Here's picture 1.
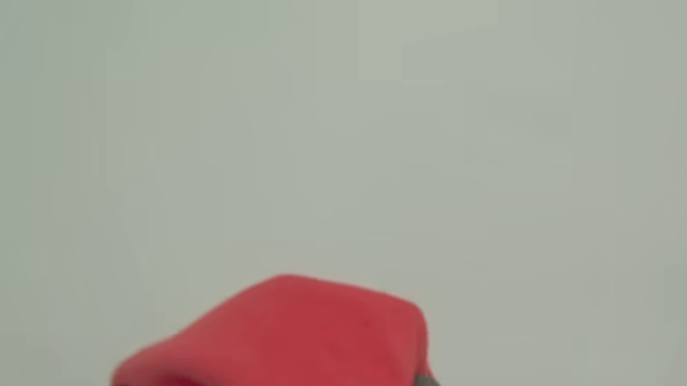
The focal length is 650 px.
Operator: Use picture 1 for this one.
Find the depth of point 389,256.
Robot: Approximately 16.2 in.
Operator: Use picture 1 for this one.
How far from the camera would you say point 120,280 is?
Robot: Approximately 14.6 in.
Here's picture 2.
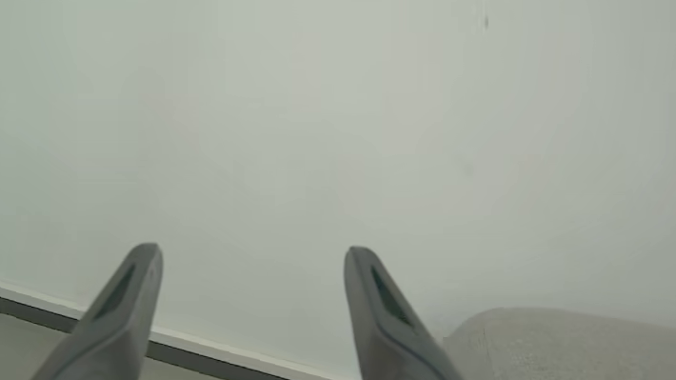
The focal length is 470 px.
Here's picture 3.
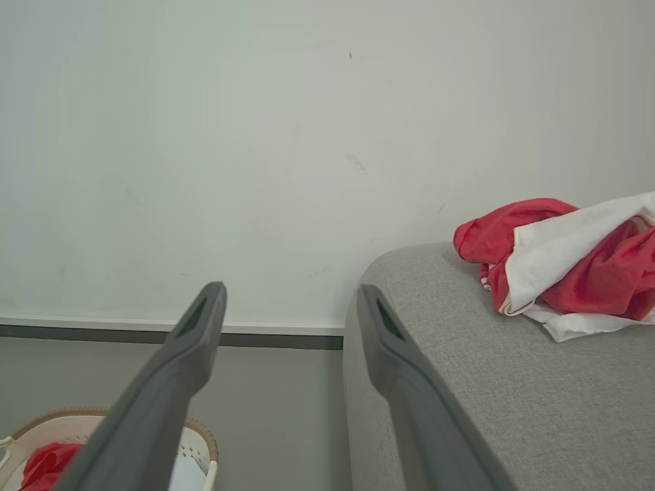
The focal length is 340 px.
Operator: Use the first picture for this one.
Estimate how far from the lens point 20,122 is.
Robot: Approximately 14.1 in.
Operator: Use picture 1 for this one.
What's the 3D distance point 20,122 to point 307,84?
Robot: Approximately 6.0 in.
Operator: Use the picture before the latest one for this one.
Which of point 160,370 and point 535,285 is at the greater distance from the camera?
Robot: Point 160,370.
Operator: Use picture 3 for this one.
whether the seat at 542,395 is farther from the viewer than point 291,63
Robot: Nope.
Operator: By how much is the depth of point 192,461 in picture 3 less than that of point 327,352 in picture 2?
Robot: 11.2 in.
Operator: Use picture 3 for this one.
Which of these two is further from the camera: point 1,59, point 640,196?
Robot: Point 1,59.
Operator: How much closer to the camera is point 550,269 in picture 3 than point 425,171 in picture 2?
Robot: 12.1 in.
